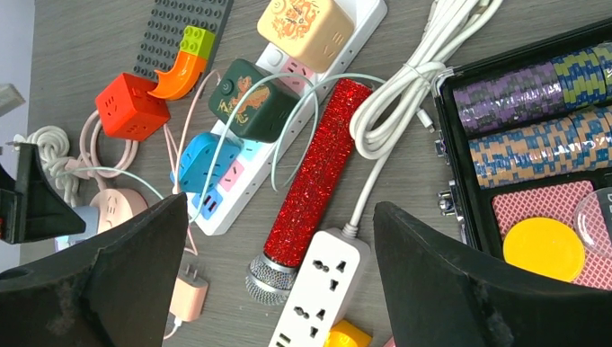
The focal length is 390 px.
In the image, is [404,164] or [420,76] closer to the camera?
[420,76]

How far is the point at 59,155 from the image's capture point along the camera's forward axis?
22.70 inches

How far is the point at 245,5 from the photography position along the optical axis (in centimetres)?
45.6

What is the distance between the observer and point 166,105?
50.2 centimetres

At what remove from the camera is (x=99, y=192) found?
515 mm

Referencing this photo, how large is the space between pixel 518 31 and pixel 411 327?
0.307 meters

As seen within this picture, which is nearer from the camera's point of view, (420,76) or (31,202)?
(420,76)

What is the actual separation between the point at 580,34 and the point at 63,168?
2.028 ft

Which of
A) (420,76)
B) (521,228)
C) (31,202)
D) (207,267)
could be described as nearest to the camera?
(521,228)

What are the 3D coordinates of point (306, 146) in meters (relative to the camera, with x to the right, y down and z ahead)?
(-0.001, -0.029, 0.408)

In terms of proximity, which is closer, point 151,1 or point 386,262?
point 386,262

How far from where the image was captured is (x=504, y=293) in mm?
64

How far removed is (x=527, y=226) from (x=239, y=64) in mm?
267

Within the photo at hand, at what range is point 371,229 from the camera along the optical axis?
0.373 meters

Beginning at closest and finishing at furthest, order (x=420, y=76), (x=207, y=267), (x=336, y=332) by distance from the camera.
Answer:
(x=420, y=76), (x=336, y=332), (x=207, y=267)

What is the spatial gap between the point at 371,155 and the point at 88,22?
1.742ft

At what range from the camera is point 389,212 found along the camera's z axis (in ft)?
0.431

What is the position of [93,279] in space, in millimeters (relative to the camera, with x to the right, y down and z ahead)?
(-44, 22, 78)

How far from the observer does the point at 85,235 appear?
1.651ft

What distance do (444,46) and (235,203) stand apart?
252 mm

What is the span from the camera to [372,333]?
368mm

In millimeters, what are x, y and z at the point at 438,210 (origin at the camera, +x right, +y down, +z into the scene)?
(116, 33, 348)

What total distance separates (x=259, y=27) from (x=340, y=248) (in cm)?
21.0
